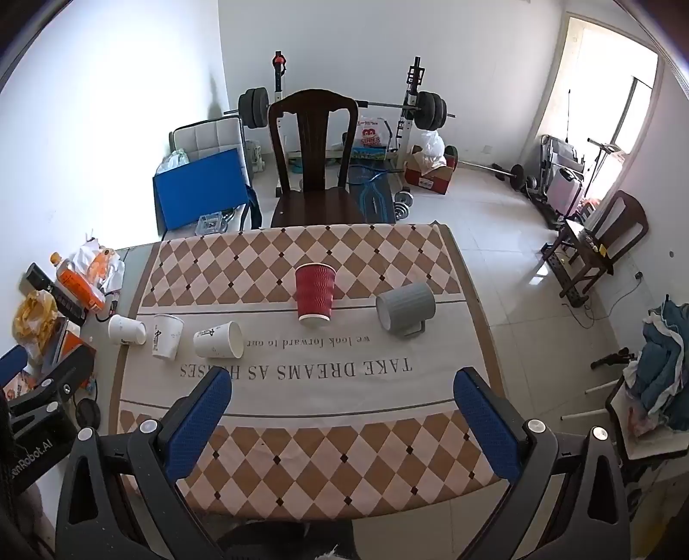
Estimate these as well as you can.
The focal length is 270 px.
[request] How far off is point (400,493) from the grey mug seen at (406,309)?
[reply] 35 centimeters.
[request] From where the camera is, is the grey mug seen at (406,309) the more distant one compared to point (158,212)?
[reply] No.
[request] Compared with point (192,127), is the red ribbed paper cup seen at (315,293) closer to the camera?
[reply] Yes.
